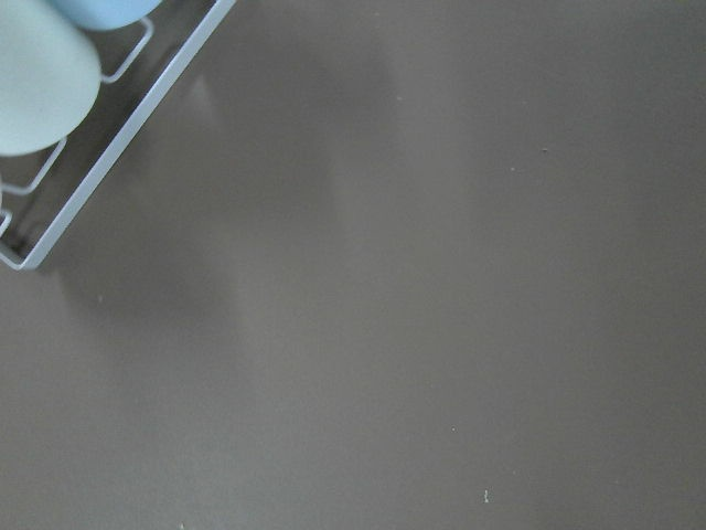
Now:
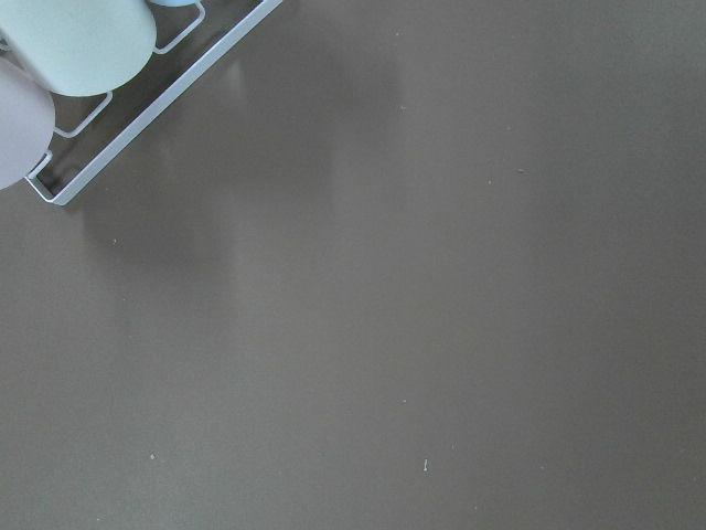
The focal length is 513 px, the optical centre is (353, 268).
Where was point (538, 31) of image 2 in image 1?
out of view
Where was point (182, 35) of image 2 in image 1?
[132, 57]
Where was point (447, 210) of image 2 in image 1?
[463, 208]
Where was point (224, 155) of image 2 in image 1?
[203, 184]
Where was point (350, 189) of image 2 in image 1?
[350, 201]
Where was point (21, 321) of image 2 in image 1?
[14, 403]
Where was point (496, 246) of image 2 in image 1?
[525, 240]
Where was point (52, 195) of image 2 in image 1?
[21, 259]
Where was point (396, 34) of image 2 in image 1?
[375, 15]
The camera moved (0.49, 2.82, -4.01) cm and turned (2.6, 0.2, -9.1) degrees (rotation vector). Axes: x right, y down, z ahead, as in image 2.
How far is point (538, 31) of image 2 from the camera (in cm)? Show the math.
Same point in image 1: out of view, so can't triangulate
Estimated depth ≈ 34.9 cm
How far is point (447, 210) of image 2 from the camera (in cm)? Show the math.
Same point in image 1: (463, 208)
Lens distortion: small
With the camera's turn undone = (463, 208) rotated by (-2.6, -0.2, 9.1) degrees = (467, 249)
Parallax in y = 249 - 210 = 39 px
Pixels from centre = 249 - 268 = -19 px
Depth = (focal length * move down - pixels from centre * move ahead) / parallax = (513 * 2.82 - (-19) * (-4.01)) / 39 = (1446.66 - 76.19) / 39 = 1370.47 / 39 = 35.1 cm
